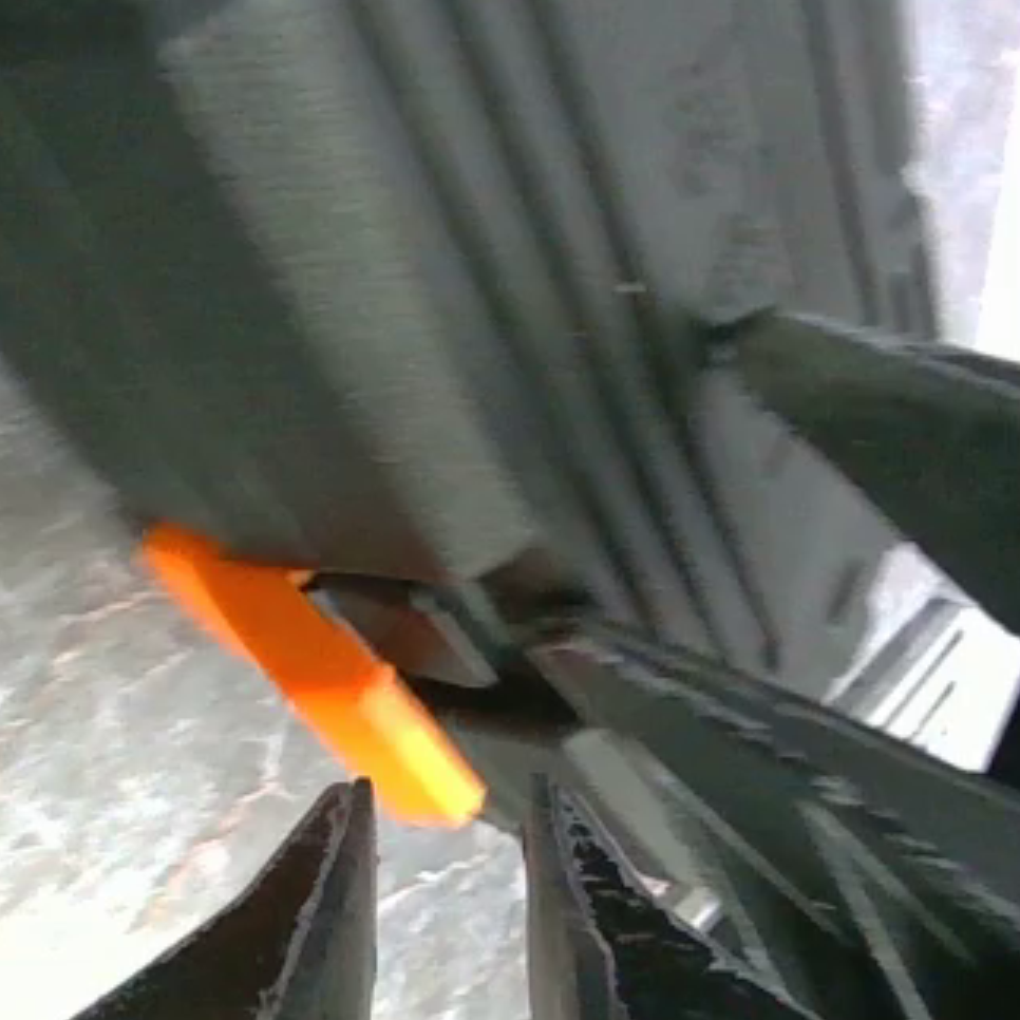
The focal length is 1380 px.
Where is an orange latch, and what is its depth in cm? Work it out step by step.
Location: (359, 707)
Edge pixels: (182, 530), (473, 816)
Span in the image = sqrt((473 - 182)^2 + (816 - 530)^2) = 408 px
Actual span ≈ 5.5 cm
Distance = focal length * actual span / span in the image = 1380 * 5.5 / 408 = 18.6 cm
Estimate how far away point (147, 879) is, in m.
0.22
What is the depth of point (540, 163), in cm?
14.0
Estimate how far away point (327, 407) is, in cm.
13.3
